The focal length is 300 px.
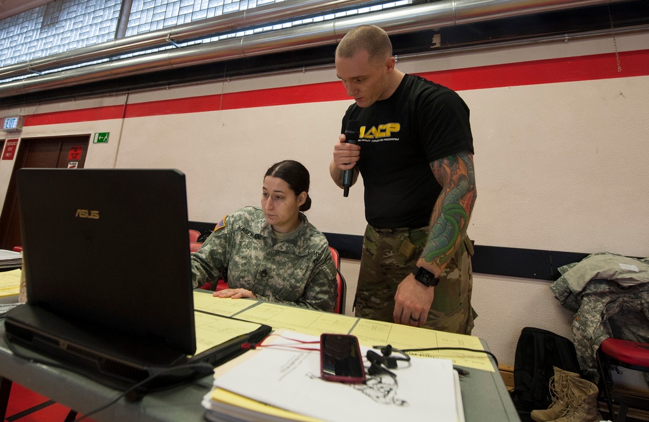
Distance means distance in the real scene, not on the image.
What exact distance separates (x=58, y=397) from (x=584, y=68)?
3.02 metres

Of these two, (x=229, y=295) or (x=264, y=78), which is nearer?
(x=229, y=295)

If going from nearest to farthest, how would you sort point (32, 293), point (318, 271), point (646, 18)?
point (32, 293), point (318, 271), point (646, 18)

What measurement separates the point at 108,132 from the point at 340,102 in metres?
3.08

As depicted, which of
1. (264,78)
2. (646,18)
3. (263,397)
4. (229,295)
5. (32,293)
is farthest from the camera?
(264,78)

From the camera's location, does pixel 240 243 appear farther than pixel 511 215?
No

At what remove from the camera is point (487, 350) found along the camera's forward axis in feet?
2.36

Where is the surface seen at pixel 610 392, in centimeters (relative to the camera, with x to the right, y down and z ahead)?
(148, 94, 157)

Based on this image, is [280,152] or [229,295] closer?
[229,295]

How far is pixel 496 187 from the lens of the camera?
2.19 metres

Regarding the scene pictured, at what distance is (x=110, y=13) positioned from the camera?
4164mm

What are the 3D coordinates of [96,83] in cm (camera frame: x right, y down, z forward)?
(-300, -168, 400)

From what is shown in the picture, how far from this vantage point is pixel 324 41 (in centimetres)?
252

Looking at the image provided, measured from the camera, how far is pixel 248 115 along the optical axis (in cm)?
307

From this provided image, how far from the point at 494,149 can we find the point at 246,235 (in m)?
1.90

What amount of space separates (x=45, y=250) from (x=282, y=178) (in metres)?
0.92

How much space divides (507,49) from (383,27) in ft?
3.07

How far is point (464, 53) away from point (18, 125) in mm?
6056

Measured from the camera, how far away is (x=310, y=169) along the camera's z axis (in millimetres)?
2727

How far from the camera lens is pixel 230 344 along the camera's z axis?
561 mm

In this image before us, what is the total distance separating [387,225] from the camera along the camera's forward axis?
115cm

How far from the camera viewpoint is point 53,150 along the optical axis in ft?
14.3

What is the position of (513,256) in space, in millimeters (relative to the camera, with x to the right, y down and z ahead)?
(1291, 312, 2076)
